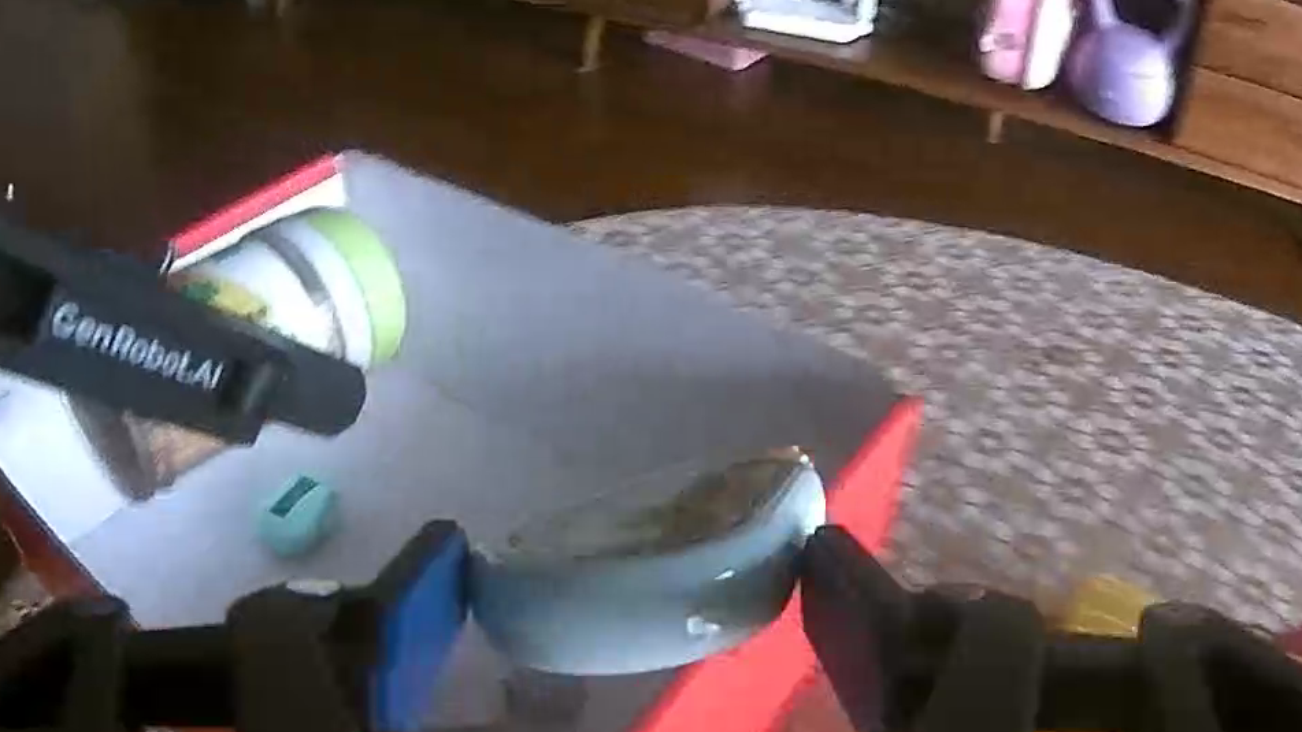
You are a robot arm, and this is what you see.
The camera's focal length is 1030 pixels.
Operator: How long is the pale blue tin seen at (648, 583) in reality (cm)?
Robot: 4.6 cm.
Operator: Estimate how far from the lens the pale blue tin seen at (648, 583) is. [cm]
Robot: 12.2 cm.
